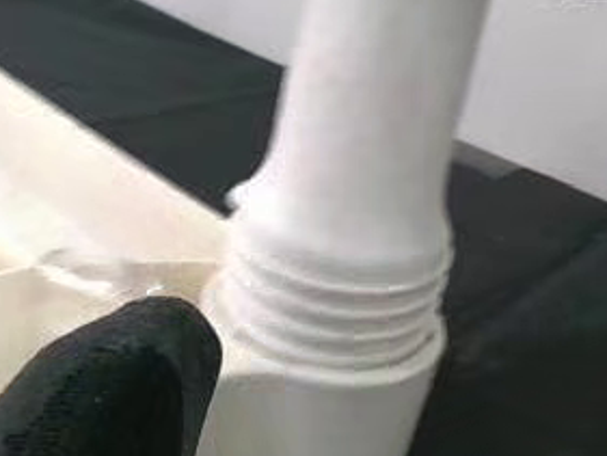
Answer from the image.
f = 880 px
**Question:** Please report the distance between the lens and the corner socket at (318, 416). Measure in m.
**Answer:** 0.200

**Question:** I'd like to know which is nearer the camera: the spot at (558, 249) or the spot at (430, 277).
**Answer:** spot at (430, 277)

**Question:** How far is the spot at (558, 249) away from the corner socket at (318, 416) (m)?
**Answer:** 0.215

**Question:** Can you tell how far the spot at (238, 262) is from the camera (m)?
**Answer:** 0.198

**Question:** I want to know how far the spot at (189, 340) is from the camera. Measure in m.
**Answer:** 0.097

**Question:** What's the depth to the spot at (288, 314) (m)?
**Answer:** 0.192

